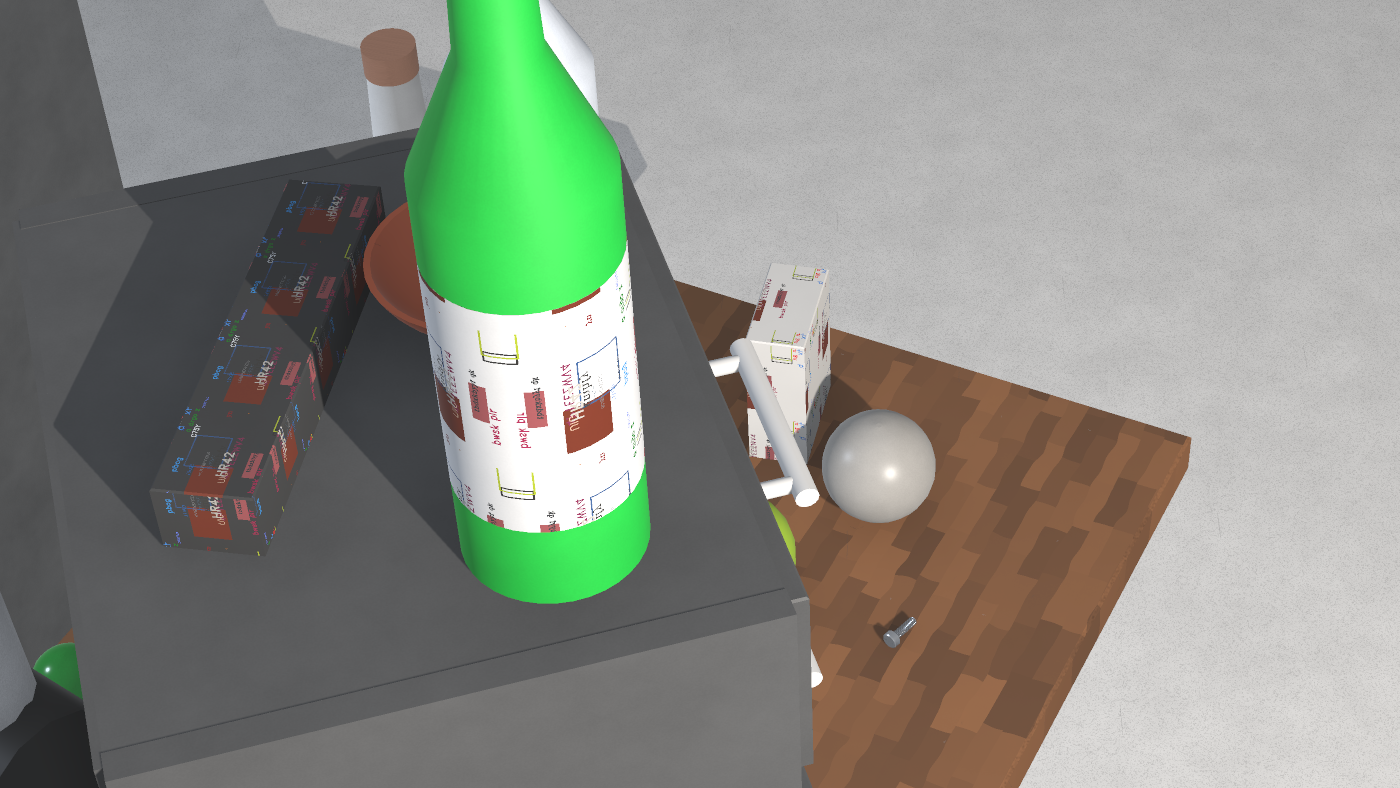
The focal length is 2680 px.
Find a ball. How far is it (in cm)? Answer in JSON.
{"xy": [878, 466], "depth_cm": 154.3}
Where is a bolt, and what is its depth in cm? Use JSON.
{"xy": [899, 632], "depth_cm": 151.7}
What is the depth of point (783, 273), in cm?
160.9
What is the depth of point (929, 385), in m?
1.673
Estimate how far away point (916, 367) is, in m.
1.685
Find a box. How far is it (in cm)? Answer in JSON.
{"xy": [269, 373], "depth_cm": 109.5}
